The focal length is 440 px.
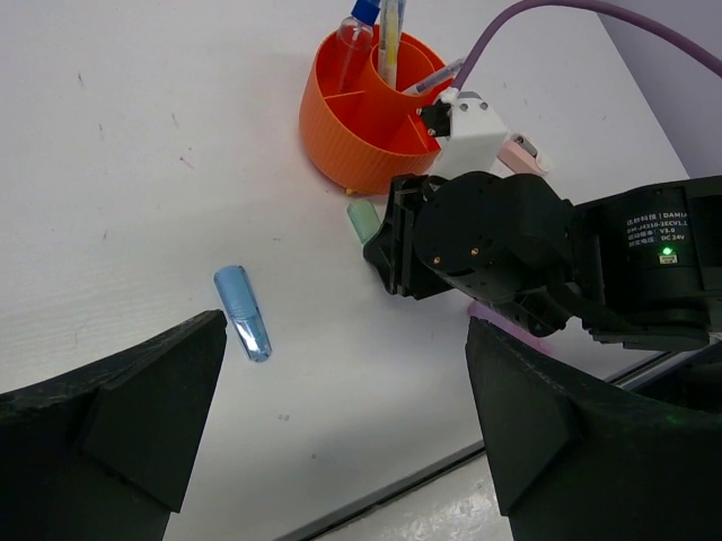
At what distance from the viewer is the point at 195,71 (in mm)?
448

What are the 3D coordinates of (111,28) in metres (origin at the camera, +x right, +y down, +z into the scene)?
(-0.246, -0.242, 0.431)

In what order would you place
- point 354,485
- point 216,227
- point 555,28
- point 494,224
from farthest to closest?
point 555,28, point 216,227, point 354,485, point 494,224

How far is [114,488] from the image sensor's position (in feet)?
0.279

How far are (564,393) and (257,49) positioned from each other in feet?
1.667

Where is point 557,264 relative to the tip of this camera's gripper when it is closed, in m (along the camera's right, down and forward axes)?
(0.109, -0.022, 0.081)

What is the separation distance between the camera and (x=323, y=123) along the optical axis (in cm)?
38.5

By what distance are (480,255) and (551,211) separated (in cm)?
4.5

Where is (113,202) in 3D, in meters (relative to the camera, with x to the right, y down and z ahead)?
(-0.212, -0.062, 0.377)

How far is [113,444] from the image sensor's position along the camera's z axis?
0.084 m

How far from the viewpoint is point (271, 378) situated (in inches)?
14.69

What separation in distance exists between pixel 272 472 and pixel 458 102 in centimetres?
31.3

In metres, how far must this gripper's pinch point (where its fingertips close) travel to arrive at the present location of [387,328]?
0.280

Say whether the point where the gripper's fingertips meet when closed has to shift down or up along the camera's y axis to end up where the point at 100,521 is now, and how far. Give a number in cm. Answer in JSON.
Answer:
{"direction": "down", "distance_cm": 2.9}

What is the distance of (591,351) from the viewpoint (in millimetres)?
503

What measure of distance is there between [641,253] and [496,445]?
16.8 centimetres

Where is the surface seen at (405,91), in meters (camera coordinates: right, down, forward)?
(0.038, -0.158, 0.382)

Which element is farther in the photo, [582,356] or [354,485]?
[582,356]

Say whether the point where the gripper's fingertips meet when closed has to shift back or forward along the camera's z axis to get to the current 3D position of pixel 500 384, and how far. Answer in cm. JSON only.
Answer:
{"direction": "back", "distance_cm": 3.8}

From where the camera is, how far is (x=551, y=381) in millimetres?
88

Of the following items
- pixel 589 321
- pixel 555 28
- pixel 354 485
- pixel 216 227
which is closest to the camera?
pixel 589 321

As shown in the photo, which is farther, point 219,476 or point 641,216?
point 219,476

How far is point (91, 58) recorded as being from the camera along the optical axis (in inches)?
16.30

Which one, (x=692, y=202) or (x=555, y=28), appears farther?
(x=555, y=28)

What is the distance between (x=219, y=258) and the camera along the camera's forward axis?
0.392 m

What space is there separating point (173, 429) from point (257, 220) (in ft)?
1.060

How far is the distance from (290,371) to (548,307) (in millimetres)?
218
